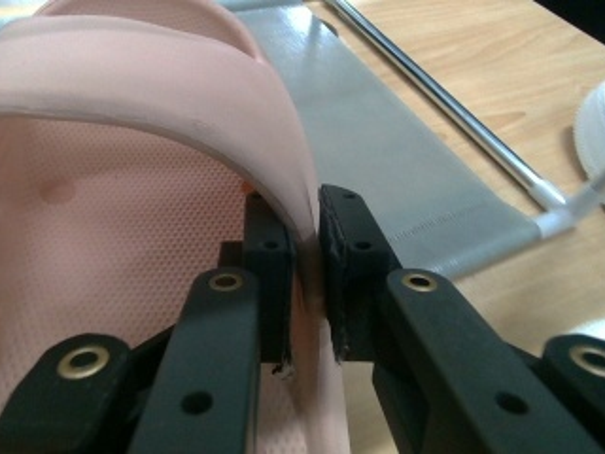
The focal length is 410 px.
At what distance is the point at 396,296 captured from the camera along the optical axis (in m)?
0.071

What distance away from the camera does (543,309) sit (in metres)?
0.191

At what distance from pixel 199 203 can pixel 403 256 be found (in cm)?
10.1

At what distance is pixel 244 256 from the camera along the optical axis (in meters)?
0.079

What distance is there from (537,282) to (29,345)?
207 mm

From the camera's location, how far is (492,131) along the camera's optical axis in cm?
26.8

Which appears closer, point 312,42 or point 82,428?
point 82,428

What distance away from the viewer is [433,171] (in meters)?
0.231

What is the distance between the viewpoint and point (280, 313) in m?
0.083

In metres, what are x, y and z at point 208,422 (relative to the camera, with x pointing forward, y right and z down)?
(0.045, -0.011, 0.022)

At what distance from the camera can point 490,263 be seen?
0.200 metres

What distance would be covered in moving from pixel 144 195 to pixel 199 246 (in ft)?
0.087

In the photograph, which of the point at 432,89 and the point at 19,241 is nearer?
the point at 19,241

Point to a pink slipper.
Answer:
[108, 142]

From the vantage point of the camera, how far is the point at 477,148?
252 millimetres

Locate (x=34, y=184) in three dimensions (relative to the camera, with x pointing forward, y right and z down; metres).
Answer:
(0.122, -0.084, -0.013)

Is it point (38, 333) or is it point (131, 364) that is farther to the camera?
point (38, 333)

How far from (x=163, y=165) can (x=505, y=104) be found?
24.7cm
